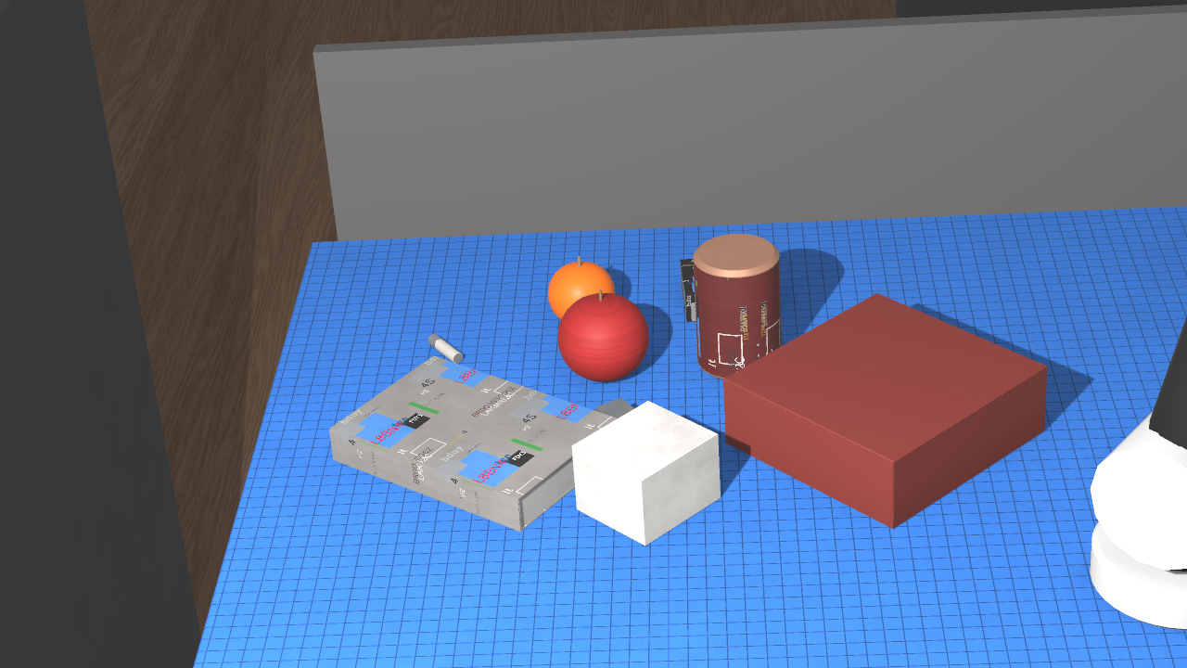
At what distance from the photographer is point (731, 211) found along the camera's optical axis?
2473 mm

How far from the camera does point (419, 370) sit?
2.001m

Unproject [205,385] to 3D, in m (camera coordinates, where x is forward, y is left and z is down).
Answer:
(3.374, 0.565, 0.075)

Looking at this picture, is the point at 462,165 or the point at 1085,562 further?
the point at 462,165

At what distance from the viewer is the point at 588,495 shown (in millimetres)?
1839

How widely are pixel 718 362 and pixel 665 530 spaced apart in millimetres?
230

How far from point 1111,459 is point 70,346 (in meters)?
0.950

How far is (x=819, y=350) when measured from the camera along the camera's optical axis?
1926 millimetres

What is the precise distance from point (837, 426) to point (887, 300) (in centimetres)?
20.4

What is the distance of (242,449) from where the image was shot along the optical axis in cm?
322.0

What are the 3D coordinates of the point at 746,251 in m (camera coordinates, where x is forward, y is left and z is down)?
(1.984, -0.130, -0.070)

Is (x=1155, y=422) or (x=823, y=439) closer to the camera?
(x=1155, y=422)

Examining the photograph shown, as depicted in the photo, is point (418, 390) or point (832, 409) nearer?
point (832, 409)

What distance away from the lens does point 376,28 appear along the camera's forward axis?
449.3 cm

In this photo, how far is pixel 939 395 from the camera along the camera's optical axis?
6.083 feet

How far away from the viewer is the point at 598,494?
71.99 inches

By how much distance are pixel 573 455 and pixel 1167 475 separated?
0.466 metres

